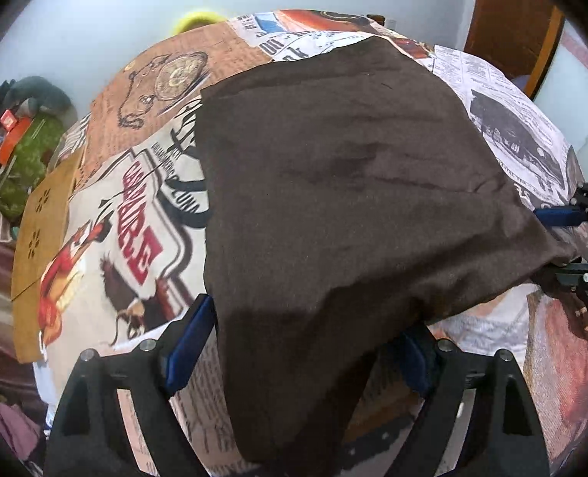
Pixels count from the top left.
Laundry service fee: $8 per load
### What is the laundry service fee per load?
$8 per load

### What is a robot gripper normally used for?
It is used to grasp, hold and move objects.

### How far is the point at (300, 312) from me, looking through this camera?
10.1 cm.

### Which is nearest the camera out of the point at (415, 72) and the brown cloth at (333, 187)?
The brown cloth at (333, 187).

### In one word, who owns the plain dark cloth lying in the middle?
Unknown

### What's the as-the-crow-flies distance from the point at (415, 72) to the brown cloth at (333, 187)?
17.8 cm.

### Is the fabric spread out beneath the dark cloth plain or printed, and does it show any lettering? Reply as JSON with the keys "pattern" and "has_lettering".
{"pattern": "printed", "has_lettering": true}

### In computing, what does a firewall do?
It monitors network traffic and blocks connections that break its security rules.

